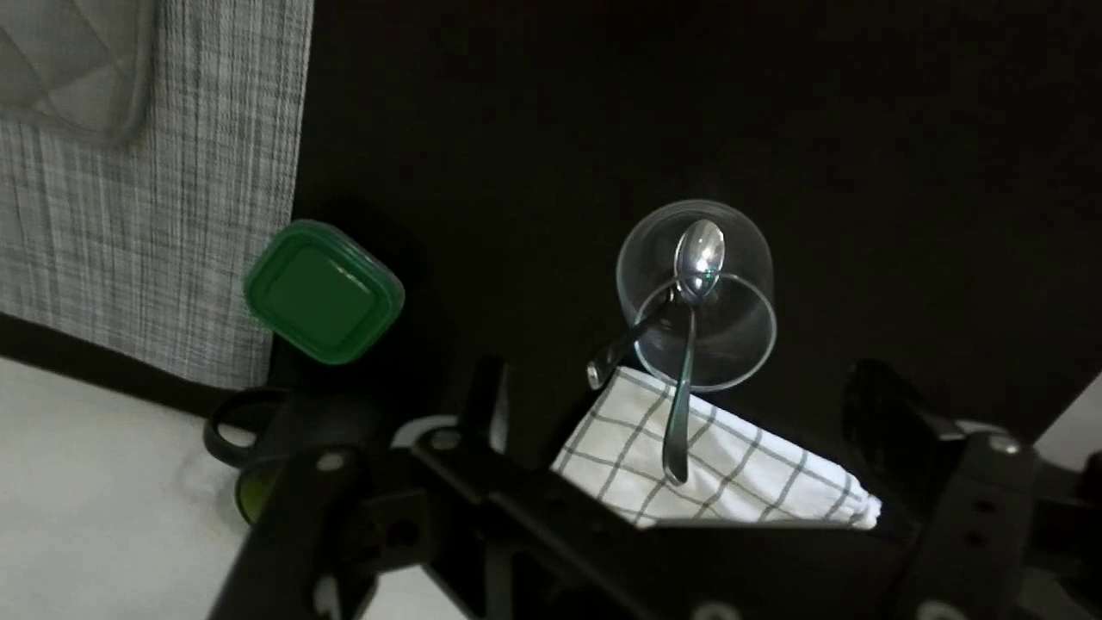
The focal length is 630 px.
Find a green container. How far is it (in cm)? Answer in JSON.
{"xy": [322, 293], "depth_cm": 41.1}
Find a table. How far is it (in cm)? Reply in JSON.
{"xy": [481, 155], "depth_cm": 39.2}
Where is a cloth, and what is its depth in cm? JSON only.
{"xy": [741, 465], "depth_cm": 45.8}
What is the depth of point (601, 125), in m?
0.374
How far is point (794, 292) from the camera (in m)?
0.412
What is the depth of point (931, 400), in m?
0.440
